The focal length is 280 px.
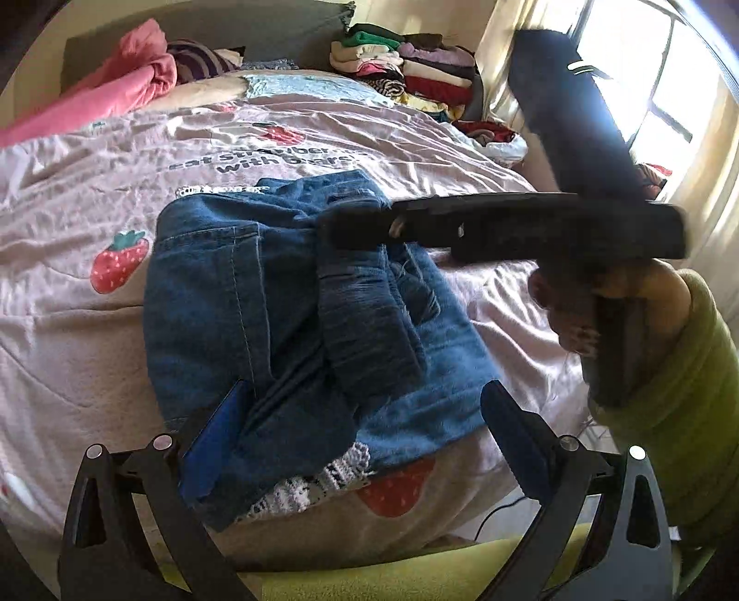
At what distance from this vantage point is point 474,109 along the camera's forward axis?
58.73 inches

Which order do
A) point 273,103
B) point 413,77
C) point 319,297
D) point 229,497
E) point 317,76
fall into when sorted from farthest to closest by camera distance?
point 413,77
point 317,76
point 273,103
point 319,297
point 229,497

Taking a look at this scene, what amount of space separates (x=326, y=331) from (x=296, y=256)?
0.04 m

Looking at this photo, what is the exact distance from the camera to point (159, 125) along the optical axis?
0.951 feet

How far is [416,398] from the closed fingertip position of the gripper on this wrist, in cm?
3.9

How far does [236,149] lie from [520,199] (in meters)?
0.34

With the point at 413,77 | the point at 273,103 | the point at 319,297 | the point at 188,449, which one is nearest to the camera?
the point at 188,449

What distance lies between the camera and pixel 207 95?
1.959 ft

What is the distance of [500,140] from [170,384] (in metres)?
1.77

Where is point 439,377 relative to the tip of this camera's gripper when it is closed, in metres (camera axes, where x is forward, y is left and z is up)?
(0.032, -0.044, -0.009)

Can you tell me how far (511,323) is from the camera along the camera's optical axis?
21.0 centimetres

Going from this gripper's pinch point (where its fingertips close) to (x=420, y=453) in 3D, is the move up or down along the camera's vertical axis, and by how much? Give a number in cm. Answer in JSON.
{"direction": "down", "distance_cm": 4.0}

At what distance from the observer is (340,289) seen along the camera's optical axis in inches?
4.83

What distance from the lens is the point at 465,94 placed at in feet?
4.70

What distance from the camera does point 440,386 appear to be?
0.16m

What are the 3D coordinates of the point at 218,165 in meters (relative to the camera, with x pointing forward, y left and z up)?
(0.262, 0.168, 0.157)

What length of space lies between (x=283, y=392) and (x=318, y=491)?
0.159 ft

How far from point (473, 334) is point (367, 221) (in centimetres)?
11.5

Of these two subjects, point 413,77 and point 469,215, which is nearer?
point 469,215

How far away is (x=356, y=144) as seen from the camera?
1.316 ft

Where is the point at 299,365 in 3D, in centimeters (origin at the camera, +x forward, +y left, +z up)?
(11.2, 2.7, -2.5)

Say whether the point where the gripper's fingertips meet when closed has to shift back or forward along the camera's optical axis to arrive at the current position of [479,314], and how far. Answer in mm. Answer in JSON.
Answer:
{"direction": "forward", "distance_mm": 77}

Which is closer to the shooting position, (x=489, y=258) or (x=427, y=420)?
(x=489, y=258)

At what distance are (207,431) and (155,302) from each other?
0.08m

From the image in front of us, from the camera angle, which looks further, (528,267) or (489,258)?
(528,267)

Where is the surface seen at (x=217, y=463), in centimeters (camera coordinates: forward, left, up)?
(7.2, 4.8, -5.1)

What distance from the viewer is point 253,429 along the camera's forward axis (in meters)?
0.10
